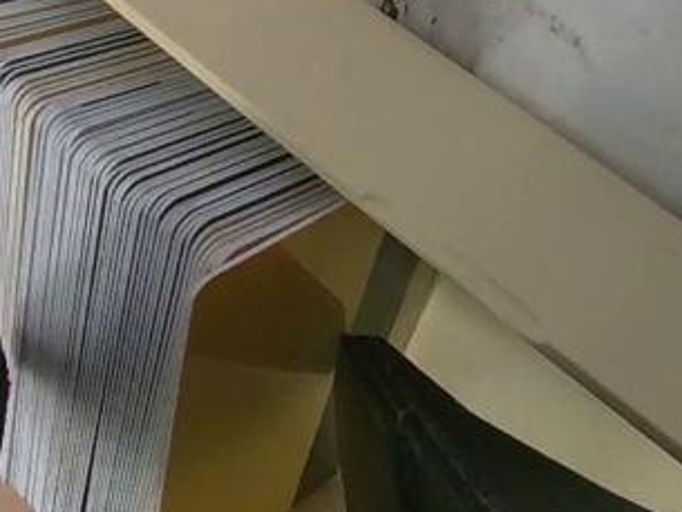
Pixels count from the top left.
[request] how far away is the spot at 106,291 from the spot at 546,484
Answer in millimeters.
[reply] About 61mm
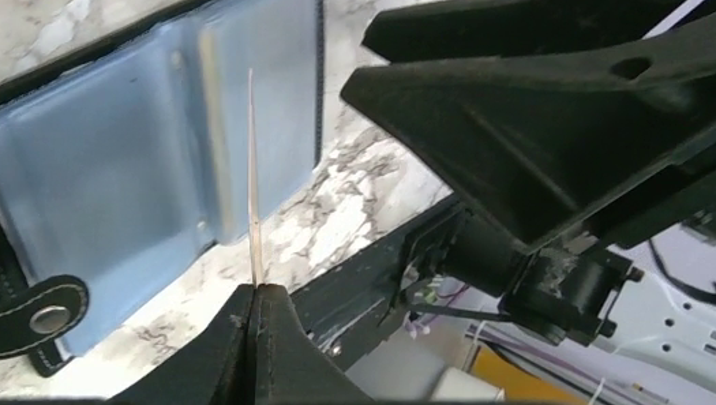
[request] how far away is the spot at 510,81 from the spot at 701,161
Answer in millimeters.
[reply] About 55mm
